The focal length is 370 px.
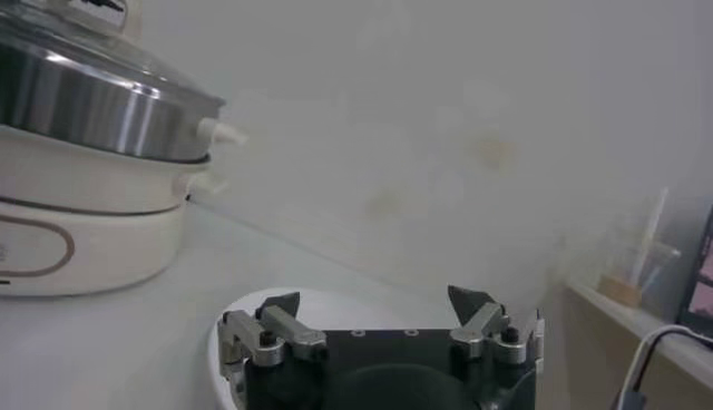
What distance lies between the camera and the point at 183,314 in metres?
0.39

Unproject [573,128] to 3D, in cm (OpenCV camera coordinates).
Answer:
(39.5, -15.4, 67.3)

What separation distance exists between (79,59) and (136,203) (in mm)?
132

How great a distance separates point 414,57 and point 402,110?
9.7 centimetres

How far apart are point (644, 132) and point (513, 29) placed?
309 mm

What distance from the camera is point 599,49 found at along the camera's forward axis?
0.65 meters

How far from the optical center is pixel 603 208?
0.70 meters

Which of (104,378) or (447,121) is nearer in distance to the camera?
(104,378)

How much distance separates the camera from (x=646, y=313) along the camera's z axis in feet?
2.08

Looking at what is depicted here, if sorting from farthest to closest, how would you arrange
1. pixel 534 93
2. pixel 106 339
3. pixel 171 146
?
pixel 534 93
pixel 171 146
pixel 106 339

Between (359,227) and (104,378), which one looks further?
(359,227)

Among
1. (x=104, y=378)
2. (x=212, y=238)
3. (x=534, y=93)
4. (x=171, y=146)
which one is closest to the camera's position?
(x=104, y=378)

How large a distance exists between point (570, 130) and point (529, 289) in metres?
0.31

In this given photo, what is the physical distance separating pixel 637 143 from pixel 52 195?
87.0cm

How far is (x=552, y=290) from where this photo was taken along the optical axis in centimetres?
73.3

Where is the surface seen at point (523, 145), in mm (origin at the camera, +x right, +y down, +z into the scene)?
(306, -124, 683)

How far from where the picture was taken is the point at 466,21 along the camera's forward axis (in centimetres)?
65.3

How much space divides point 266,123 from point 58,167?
0.43m

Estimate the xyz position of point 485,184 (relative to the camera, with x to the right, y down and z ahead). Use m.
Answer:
(0.240, -0.052, 0.699)

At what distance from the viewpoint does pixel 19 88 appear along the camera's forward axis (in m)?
0.29

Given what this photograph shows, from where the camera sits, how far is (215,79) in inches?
27.77

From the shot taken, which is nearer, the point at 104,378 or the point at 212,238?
the point at 104,378

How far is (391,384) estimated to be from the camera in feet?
0.40
